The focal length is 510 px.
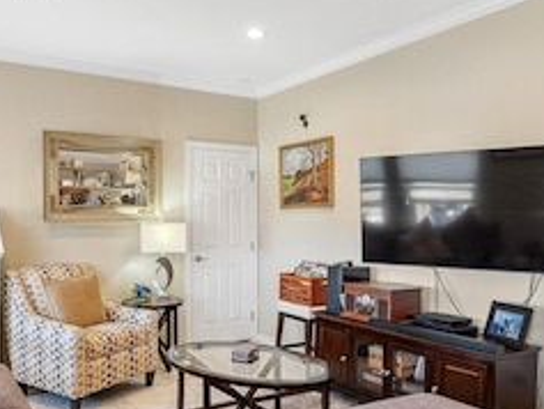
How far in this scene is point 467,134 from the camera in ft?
10.9

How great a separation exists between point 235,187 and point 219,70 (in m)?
1.17

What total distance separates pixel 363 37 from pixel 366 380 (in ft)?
8.01

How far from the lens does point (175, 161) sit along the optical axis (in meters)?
4.82

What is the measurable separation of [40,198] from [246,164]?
6.61 feet

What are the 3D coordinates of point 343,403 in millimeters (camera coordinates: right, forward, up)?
(479, 3538, -1392)

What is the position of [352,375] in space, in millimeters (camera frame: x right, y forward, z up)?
(528, 3449, -1167)

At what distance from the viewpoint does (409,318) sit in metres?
3.37

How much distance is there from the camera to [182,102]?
16.0ft

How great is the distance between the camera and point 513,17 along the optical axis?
10.2 feet

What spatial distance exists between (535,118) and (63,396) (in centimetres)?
345

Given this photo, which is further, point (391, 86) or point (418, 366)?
point (391, 86)

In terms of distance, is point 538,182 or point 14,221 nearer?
point 538,182

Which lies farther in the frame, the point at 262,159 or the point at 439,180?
the point at 262,159

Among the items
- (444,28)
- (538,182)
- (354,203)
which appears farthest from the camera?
(354,203)

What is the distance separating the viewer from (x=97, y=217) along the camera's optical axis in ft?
14.3

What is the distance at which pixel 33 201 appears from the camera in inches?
162

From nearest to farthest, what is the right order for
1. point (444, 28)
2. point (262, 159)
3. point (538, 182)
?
point (538, 182)
point (444, 28)
point (262, 159)

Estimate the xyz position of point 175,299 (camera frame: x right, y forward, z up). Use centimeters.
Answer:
(-89, 450, -86)

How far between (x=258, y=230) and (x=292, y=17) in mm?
2362

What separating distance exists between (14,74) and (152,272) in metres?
2.05

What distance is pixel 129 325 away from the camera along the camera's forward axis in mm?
3684

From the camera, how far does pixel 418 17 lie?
345 centimetres
